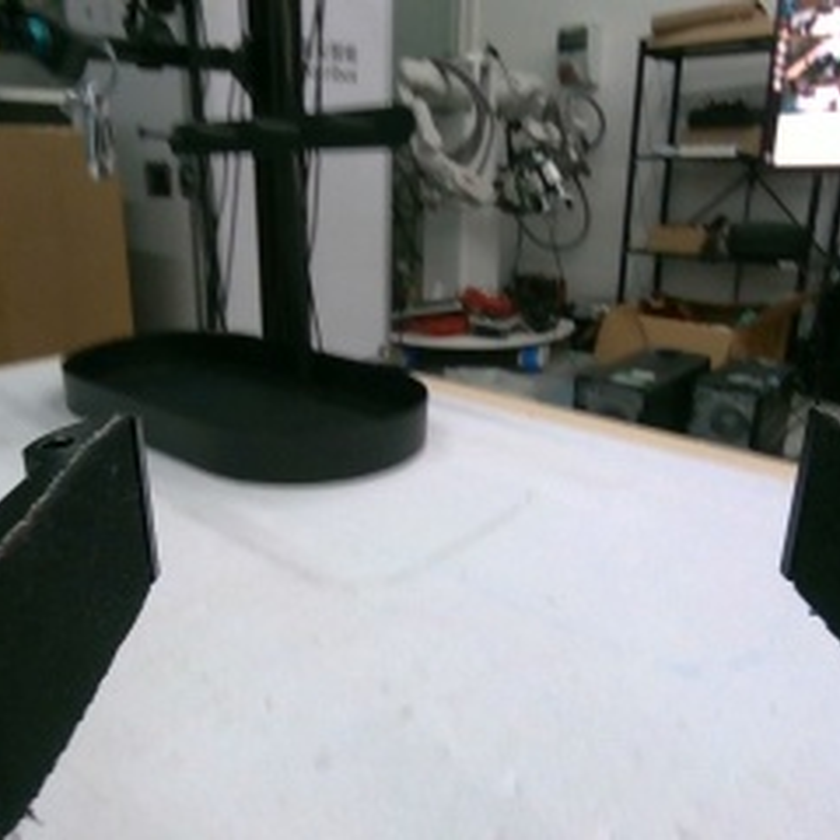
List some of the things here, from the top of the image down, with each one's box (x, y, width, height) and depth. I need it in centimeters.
1. cardboard box: [679, 126, 84, 32]; 276.5 cm
2. cardboard box: [648, 224, 59, 32]; 293.7 cm
3. cardboard box: [595, 294, 213, 74]; 239.8 cm
4. black tray: [63, 332, 364, 151]; 53.7 cm

